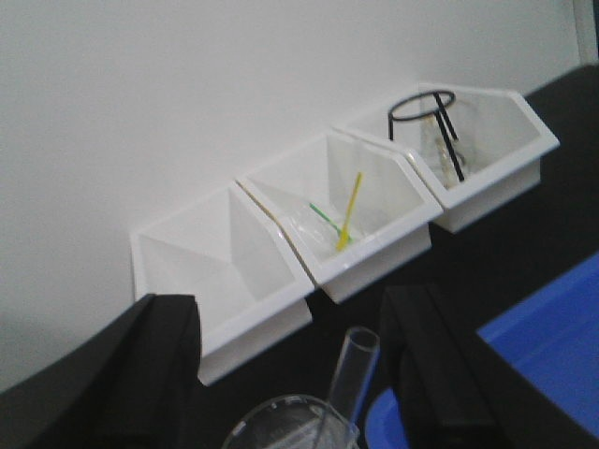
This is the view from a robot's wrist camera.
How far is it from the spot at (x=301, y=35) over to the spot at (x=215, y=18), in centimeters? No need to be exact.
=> 12 centimeters
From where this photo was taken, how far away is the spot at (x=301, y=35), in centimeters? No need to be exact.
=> 61 centimeters
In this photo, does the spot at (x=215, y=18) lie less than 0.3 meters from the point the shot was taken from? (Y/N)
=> N
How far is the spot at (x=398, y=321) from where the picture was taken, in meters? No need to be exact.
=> 0.10 meters
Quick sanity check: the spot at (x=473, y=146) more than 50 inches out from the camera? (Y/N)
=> N
